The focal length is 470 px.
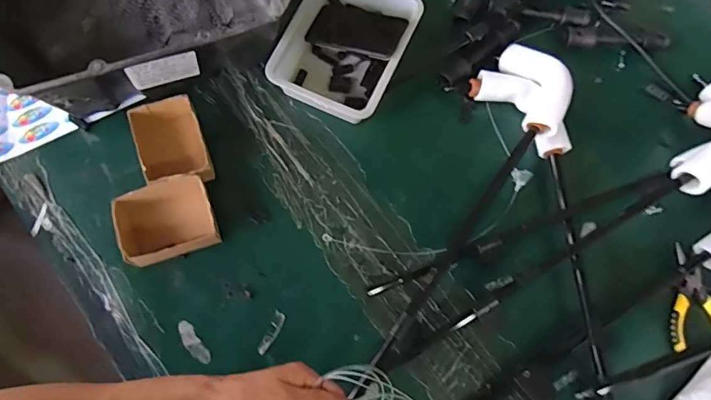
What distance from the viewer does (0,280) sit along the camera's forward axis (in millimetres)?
1431

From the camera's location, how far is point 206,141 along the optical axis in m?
0.758

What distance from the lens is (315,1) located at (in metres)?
0.796

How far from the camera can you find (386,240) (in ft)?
2.378

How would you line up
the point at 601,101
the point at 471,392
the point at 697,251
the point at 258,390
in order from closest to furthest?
1. the point at 258,390
2. the point at 471,392
3. the point at 697,251
4. the point at 601,101

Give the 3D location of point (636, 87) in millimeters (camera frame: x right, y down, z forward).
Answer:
(475, -189, 845)

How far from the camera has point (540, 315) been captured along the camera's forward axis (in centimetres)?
71.4

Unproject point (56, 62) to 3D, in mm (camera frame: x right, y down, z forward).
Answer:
(-483, -221, 741)

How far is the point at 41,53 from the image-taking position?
2.356 feet

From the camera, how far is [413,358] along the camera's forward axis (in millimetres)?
648

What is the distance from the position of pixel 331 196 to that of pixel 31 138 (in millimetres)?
493

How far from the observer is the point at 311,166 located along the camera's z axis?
0.754 m

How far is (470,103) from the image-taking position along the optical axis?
31.17 inches

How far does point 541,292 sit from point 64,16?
2.906 feet

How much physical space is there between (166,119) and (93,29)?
244mm

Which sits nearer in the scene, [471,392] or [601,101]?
[471,392]

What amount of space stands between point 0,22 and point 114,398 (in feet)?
1.963

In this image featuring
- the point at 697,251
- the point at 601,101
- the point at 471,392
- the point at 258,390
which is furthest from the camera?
the point at 601,101

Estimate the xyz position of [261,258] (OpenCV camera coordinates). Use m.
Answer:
(-0.143, 0.090, 0.701)

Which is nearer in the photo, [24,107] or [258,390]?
[258,390]

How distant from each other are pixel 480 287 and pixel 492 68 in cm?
36.0

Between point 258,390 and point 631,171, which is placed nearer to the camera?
point 258,390
